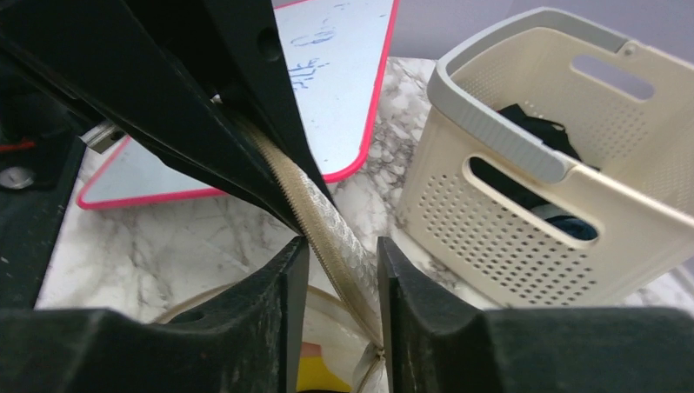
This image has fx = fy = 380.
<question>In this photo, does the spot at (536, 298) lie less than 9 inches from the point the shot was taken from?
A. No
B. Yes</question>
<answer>A. No</answer>
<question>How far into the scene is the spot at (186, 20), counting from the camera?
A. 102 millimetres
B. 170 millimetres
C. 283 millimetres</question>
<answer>A. 102 millimetres</answer>
